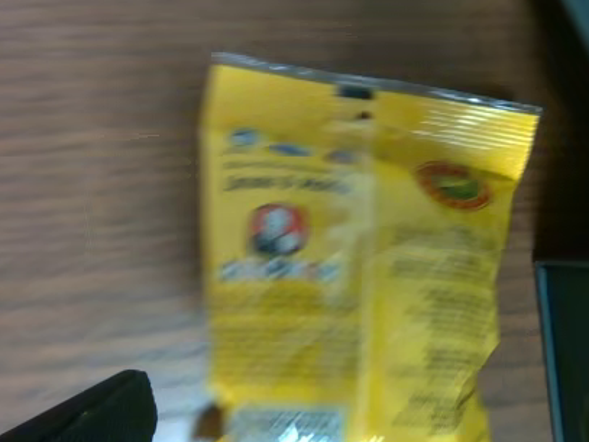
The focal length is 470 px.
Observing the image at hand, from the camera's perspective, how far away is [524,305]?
172mm

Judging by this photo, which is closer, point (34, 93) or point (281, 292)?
point (281, 292)

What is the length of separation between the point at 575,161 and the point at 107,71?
0.177 m

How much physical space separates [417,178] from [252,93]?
0.207 feet

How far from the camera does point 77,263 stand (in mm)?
173

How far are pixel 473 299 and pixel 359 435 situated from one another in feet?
0.166

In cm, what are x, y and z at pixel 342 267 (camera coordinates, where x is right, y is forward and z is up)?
(1.4, 13.5, -1.3)

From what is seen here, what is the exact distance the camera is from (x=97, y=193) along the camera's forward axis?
174mm

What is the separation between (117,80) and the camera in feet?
0.574

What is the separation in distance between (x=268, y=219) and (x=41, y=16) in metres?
0.109

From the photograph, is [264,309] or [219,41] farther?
[219,41]

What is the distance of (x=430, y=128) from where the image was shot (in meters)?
0.159

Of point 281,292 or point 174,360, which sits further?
point 174,360

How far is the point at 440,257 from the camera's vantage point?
0.136m

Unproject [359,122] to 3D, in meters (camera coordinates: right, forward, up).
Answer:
(0.023, 0.160, 0.034)

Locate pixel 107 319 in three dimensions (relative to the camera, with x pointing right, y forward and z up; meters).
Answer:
(-0.063, 0.172, -0.034)

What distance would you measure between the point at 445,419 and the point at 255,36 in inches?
5.61

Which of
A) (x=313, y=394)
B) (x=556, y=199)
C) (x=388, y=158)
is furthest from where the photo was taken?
(x=556, y=199)

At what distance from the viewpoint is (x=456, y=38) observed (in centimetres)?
17.5

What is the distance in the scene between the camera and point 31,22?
176mm

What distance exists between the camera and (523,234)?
0.172 meters

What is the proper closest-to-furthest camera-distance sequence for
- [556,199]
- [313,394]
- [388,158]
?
[313,394] < [388,158] < [556,199]

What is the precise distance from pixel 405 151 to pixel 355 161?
0.061 feet
